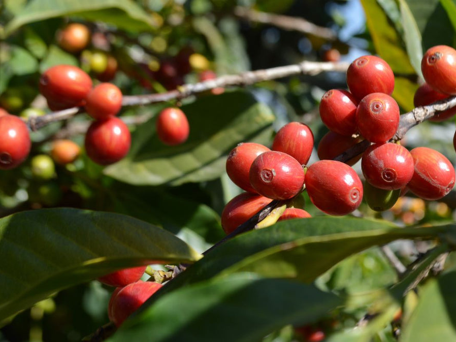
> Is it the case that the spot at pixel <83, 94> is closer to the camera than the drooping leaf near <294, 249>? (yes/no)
no
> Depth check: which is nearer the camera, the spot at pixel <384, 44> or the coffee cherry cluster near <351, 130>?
the coffee cherry cluster near <351, 130>
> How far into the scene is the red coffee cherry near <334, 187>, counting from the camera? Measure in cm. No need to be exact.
approx. 17 centimetres
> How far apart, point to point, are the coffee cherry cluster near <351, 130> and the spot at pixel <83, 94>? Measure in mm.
approx. 107 millimetres
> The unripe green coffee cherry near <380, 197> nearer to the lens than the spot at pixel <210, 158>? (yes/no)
yes
